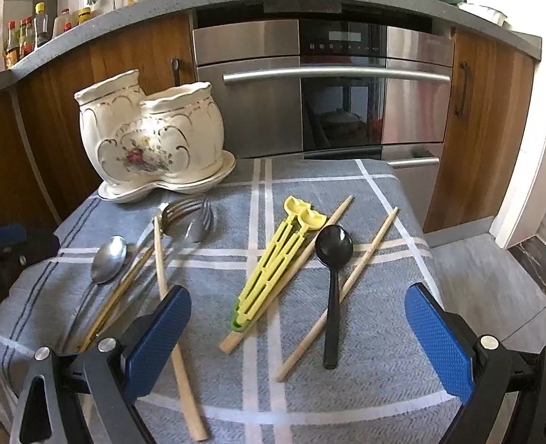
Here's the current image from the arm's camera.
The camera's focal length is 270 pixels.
> What's the range from the camera to the black spoon at (333, 273)? Use a full sentence.
The distance between the lens and the black spoon at (333, 273) is 18.5 cm.
> I want the one farther from the camera, the holder at (151, 138) or the cloth at (364, 399). Use a full sentence.
Of the pair the holder at (151, 138) and the cloth at (364, 399), the one farther out is the holder.
> What's the distance to the wooden chopstick at (161, 268) from the camera position? Use a full sentence.
The wooden chopstick at (161, 268) has a depth from the camera of 19.5 cm.
> I'm trying to figure out if point (251, 397) or point (217, 6) is closer to the camera. Which? Use a full sentence.
Point (251, 397) and point (217, 6) differ in depth, and the closer of them is point (251, 397).
